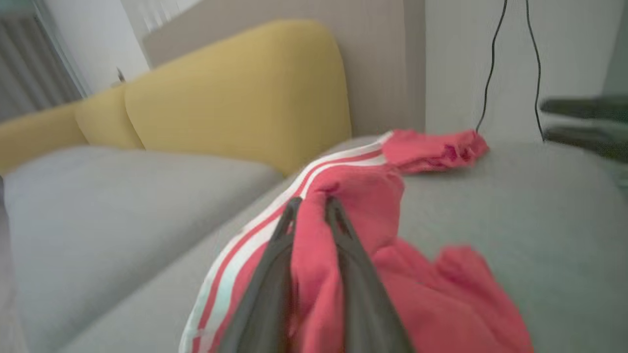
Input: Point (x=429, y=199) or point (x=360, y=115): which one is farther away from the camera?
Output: point (x=360, y=115)
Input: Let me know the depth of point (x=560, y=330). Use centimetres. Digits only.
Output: 16.2
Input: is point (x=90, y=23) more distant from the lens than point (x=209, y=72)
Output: Yes
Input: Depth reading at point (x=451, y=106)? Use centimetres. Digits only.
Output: 72.3
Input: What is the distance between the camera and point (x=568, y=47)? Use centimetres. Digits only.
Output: 52.8
